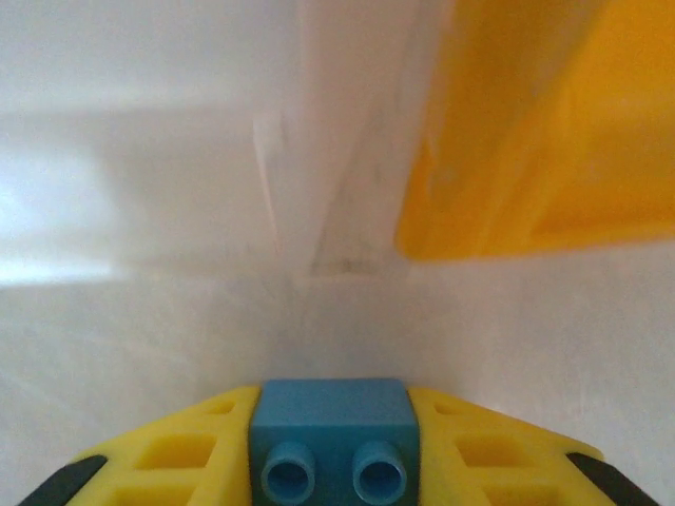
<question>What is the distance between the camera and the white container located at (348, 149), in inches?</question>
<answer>3.4 inches</answer>
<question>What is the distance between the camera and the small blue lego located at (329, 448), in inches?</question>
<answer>3.0 inches</answer>
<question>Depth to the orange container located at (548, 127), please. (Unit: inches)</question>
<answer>3.4 inches</answer>
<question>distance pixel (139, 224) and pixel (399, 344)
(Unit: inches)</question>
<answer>2.5 inches</answer>
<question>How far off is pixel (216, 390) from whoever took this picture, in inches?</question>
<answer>3.7 inches</answer>
